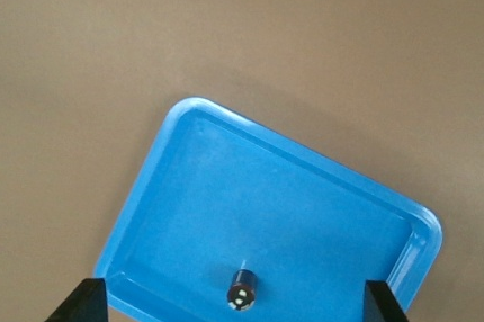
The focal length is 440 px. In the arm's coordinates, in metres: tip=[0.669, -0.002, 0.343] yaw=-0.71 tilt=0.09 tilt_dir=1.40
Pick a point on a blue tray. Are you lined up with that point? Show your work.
Blue tray: pixel (281, 190)
Spot straight below the gripper: (268, 188)
Offset right in the image ≈ 0.016 m
Offset up in the image ≈ -0.002 m
Image right, in the arm's axes = (cos(yaw), sin(yaw)) = (cos(-0.71), sin(-0.71)) = (0.758, -0.652)
Image up, in the arm's axes = (-sin(yaw), cos(yaw)) = (0.652, 0.758)
Move = offset right · image right + offset up · image up = 0.016 · (0.758, -0.652) + (-0.002) · (0.652, 0.758) = (0.011, -0.012) m
Target = tip + move = (0.669, -0.002) + (0.011, -0.012) = (0.680, -0.014) m
Length of the move = √(0.011² + (-0.012)²) = 0.016 m
Lined up (within 0.02 m)? 0.016 < 0.02, so yes
